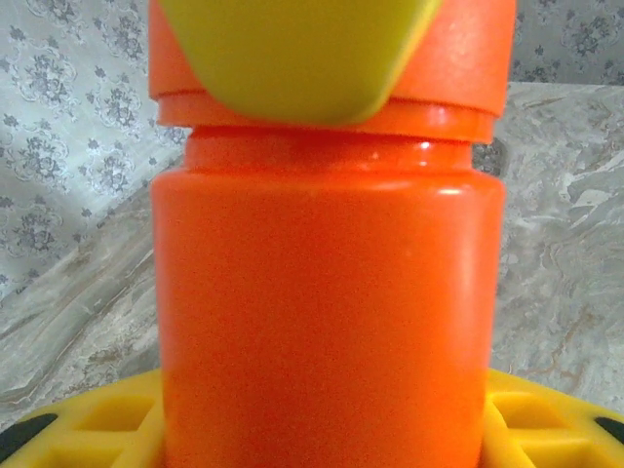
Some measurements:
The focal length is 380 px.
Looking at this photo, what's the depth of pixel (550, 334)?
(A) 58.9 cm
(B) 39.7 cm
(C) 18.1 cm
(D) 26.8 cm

(D)

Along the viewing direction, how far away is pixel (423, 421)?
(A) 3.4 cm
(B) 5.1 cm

(B)

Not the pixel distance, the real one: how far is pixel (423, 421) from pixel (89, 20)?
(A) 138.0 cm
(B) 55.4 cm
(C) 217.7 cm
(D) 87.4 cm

(B)

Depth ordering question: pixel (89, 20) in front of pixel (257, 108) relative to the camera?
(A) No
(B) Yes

(A)

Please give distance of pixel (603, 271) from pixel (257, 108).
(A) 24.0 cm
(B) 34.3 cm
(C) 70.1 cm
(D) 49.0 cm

(B)

